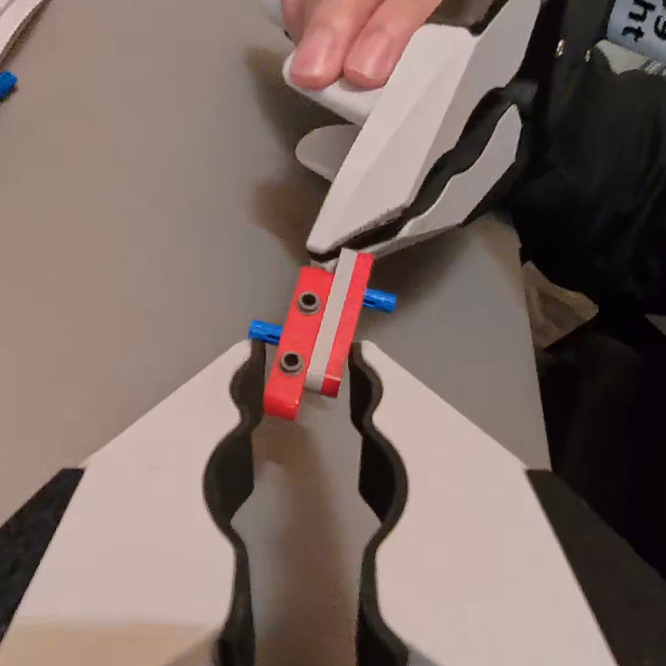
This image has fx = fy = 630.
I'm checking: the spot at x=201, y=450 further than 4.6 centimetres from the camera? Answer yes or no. Yes.
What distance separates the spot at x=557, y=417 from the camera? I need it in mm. About 373 millimetres.
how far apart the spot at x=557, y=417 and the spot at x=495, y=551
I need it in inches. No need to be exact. About 12 inches.
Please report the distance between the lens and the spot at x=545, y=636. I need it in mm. About 68 millimetres.
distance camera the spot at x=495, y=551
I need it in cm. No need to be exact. About 8 centimetres.
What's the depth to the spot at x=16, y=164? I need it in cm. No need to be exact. About 18 centimetres.
